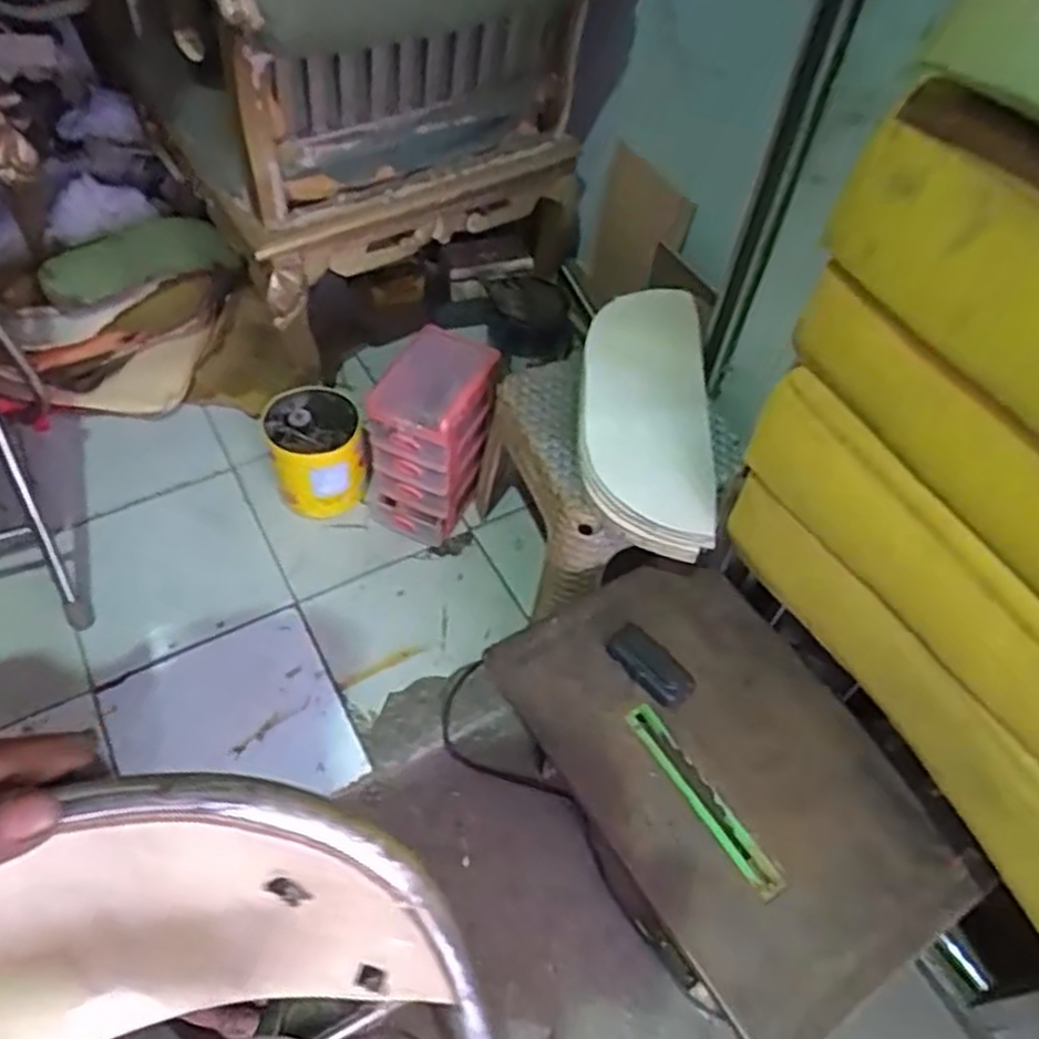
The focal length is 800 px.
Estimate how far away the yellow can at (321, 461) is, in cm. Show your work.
Edges: (316, 386), (316, 520)
Real size ≈ 22.0 cm
Size in the image = 520 − 386 = 134 px
Depth = focal length × real size ÷ size in the image = 800 × 22.0 ÷ 134 = 131.3 cm
